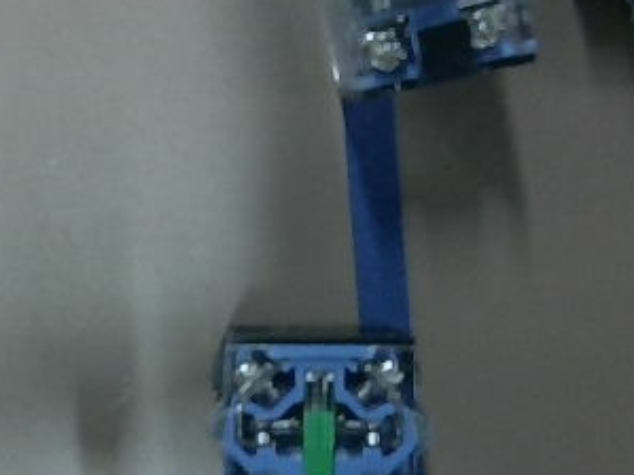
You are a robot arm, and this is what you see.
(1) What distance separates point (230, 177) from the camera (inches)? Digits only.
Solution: 7.5
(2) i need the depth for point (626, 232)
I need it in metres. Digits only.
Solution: 0.197
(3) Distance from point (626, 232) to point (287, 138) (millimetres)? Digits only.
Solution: 69
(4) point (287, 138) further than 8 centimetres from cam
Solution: yes
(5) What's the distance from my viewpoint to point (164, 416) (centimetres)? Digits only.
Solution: 19.1
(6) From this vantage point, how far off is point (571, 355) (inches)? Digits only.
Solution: 7.7
